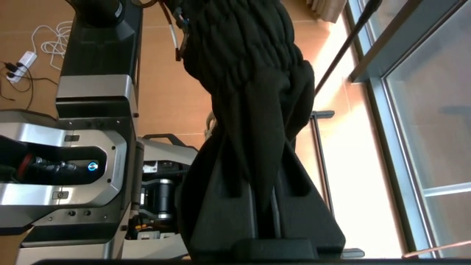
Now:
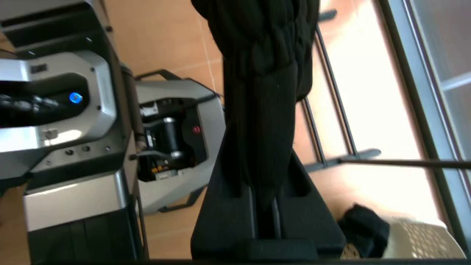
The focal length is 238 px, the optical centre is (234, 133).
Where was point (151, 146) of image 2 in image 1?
[142, 204]
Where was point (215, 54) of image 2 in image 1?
hidden
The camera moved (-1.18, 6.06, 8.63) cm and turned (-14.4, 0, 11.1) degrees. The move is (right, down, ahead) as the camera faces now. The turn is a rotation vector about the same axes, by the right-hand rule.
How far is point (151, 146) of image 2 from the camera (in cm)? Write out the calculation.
In image 1: (142, 204)
Lens distortion: small
Without the rotation = (142, 204) rotated by (14.4, 0, -11.1) degrees = (156, 158)
Disparity in y = 158 - 146 = 12 px
Pixels from centre = 158 - 133 = 25 px
Depth = (focal length × move down - pixels from centre × move ahead) / disparity = (238 × 6.06 - 25 × 8.63) / 12 = (1442.28 - 215.75) / 12 = 1226.53 / 12 = 102.2 cm
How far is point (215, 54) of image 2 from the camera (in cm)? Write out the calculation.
In image 1: hidden, so can't triangulate
Depth ≈ 124.2 cm
